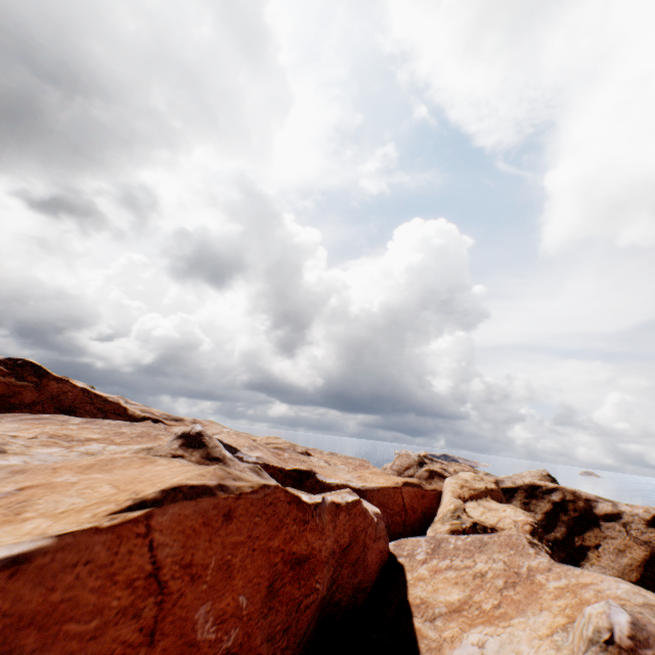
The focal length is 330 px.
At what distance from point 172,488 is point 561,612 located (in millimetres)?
18244

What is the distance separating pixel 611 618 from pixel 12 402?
57551 millimetres

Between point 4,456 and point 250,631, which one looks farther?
point 4,456

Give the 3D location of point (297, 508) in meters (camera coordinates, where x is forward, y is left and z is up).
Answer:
(12.95, 1.19, -7.14)

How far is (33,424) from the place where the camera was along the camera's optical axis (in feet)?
96.1

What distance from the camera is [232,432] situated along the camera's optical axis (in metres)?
51.0

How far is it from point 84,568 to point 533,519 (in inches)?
1478

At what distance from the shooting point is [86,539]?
277 inches

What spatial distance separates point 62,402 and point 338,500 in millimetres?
44397

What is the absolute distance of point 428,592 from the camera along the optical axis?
18.9 meters

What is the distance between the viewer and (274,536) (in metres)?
11.7

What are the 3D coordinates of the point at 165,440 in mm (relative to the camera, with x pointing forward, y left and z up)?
(30969, 15339, -10694)

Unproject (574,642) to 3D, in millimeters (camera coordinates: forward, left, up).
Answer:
(12750, -9622, -12252)

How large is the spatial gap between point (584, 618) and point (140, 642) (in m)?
15.7

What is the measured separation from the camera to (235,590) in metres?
9.98

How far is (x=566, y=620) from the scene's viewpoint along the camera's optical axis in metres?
14.4

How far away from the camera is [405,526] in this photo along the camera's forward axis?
111ft

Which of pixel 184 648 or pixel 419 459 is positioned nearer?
pixel 184 648

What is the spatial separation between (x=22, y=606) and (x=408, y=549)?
23.1 m

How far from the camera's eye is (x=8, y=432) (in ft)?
86.1

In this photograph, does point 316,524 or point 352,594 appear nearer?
point 316,524

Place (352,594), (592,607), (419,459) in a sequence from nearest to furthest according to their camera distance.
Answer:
(592,607) → (352,594) → (419,459)

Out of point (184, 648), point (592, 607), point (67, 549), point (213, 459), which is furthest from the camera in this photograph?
point (213, 459)
